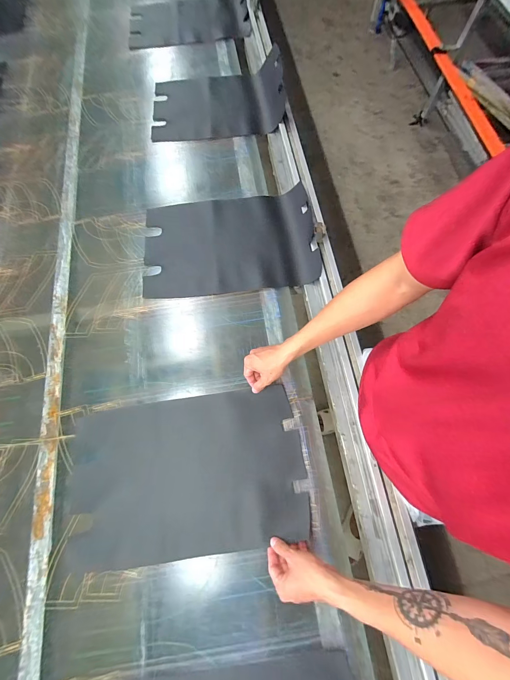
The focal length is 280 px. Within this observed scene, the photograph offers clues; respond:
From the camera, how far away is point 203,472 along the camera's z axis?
0.607 m

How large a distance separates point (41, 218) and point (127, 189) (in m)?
0.267

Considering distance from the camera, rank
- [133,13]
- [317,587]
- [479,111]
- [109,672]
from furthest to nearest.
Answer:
[479,111], [133,13], [109,672], [317,587]

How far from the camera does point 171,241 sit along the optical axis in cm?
77.2

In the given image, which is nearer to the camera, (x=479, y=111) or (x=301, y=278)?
(x=301, y=278)

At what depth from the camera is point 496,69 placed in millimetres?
1570

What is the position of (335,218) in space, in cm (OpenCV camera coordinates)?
(50.3, -75.9, 172.9)

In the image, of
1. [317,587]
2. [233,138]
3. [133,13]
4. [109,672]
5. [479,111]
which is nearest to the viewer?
[317,587]

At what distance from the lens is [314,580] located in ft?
1.449

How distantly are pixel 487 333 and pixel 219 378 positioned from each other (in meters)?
0.521

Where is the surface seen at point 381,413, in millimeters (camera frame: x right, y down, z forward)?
(200, 115, 437)

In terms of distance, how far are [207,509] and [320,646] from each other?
304 millimetres

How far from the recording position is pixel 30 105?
1009 millimetres

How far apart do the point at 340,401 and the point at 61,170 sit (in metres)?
1.090

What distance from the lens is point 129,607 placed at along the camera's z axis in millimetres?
525

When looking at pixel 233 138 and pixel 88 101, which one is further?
pixel 88 101

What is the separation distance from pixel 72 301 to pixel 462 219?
2.750 feet

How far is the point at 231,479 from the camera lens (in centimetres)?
59.8

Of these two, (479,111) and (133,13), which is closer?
(133,13)

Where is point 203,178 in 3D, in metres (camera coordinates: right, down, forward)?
(-0.158, -0.497, 0.856)

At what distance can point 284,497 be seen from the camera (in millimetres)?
575

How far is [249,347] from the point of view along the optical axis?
68.3 centimetres

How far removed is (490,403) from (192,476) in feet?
1.831
